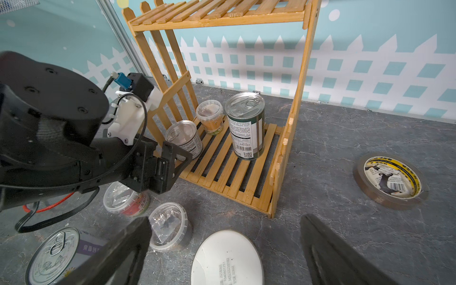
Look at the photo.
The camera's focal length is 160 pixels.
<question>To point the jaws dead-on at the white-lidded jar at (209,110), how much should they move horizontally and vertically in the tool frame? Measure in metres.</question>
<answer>left by 0.042 metres, down by 0.038 metres</answer>
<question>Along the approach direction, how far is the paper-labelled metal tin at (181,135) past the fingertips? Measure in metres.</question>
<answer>around 0.277 metres</answer>
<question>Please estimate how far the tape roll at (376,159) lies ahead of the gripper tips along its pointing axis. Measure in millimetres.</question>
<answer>around 214 millimetres</answer>
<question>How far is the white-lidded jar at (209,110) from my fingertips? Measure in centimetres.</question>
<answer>around 34.6 centimetres</answer>
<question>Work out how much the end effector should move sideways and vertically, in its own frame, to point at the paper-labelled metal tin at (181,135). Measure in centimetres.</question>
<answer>left by 10.5 centimetres, down by 7.4 centimetres</answer>
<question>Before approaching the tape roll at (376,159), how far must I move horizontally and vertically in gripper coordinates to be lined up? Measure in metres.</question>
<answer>right by 0.309 metres, down by 0.095 metres</answer>
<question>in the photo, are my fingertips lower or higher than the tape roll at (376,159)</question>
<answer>lower</answer>
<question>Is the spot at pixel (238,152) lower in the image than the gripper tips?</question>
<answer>no</answer>
